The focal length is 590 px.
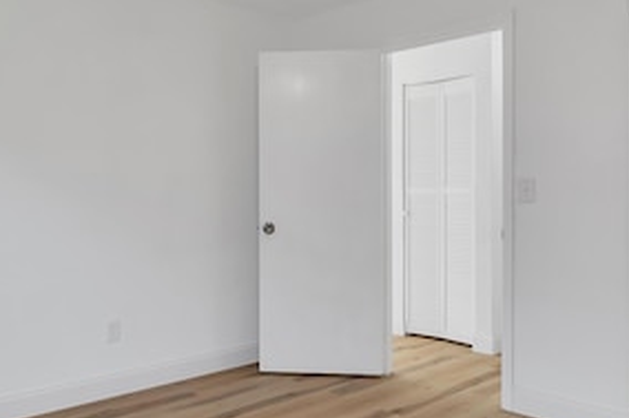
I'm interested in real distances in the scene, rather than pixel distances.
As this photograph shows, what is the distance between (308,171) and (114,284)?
57.9 inches

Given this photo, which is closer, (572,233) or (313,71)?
(572,233)

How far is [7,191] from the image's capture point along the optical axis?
288cm

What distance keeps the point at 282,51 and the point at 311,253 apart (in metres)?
1.43

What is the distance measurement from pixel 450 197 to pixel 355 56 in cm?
164

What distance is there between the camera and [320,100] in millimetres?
3978

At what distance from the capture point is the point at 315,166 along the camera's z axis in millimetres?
3992

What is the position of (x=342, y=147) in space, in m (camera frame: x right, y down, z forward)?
(0.15, -0.41, 3.98)

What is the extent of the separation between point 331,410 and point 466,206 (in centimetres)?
226

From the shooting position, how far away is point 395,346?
15.9 feet

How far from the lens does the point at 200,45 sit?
3865 mm

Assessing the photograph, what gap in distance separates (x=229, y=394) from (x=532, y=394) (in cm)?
165

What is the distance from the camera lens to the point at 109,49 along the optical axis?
3.34 m

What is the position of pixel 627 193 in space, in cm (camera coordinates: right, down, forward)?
(145, -8, 311)

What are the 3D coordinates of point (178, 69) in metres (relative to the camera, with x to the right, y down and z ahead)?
(-0.90, -0.90, 3.73)

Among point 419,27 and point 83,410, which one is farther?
point 419,27

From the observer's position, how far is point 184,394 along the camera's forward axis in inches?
135

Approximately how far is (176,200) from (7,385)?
4.81 ft

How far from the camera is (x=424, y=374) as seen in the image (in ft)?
13.4

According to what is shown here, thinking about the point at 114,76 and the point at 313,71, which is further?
the point at 313,71

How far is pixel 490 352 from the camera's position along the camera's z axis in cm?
463
